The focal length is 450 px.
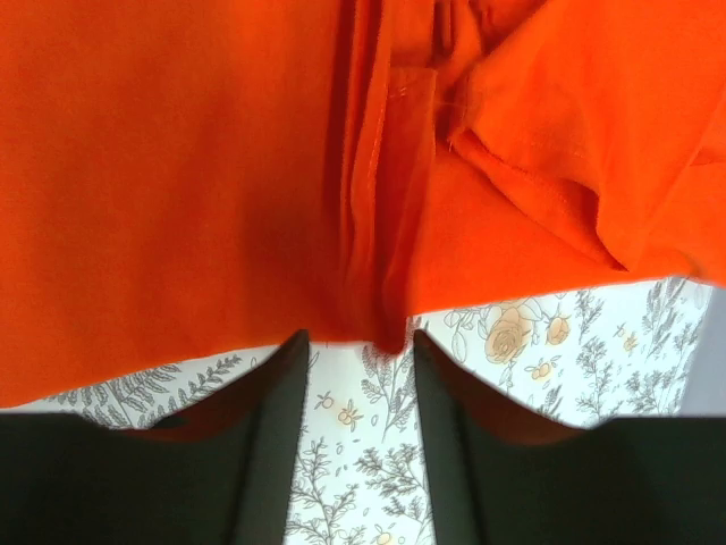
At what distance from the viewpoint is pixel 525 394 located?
0.915 ft

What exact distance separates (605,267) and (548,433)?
0.246 metres

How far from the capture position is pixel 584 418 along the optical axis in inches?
12.10

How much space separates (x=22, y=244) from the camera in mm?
152

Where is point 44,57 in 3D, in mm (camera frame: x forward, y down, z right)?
(137, -68, -99)

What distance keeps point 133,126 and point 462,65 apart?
0.129 m

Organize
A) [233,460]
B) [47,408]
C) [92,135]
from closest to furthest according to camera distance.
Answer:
[233,460], [92,135], [47,408]

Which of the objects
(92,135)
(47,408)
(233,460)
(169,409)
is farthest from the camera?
(169,409)

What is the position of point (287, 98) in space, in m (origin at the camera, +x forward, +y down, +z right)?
(0.166, -0.067, -0.028)

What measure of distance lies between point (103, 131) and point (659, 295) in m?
0.331

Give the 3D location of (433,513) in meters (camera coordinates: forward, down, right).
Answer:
(0.096, 0.051, 0.015)

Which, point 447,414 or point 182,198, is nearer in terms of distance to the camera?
point 447,414

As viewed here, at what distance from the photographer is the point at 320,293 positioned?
19.0cm

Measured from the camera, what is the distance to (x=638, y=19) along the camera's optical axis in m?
0.213

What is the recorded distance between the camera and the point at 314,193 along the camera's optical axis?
0.582 feet

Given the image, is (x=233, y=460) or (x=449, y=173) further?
(x=449, y=173)

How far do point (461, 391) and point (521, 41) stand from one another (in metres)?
0.156

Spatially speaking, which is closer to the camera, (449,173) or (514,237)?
(449,173)

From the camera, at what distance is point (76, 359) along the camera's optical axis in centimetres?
16.1

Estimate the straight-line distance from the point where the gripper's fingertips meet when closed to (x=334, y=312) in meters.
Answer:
0.046

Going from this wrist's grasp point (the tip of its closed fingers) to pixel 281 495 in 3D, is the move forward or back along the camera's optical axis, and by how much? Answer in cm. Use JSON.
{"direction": "back", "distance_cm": 5.5}

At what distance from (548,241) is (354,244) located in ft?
0.380

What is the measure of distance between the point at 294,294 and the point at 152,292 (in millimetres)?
54

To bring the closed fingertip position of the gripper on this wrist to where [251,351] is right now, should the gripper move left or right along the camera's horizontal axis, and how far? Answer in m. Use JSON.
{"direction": "left", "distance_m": 0.050}

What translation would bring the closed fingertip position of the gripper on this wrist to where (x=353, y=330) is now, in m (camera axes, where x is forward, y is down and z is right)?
(0.049, 0.005, -0.003)

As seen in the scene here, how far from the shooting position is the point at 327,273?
0.187 metres

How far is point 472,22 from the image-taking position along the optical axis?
181 mm
